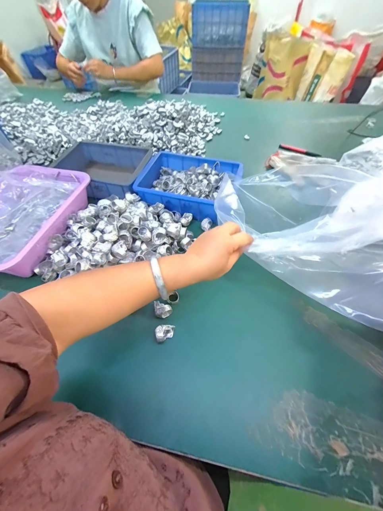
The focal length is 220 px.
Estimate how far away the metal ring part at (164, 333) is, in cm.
38.5
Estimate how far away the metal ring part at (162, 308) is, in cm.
40.3
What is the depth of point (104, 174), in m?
0.602
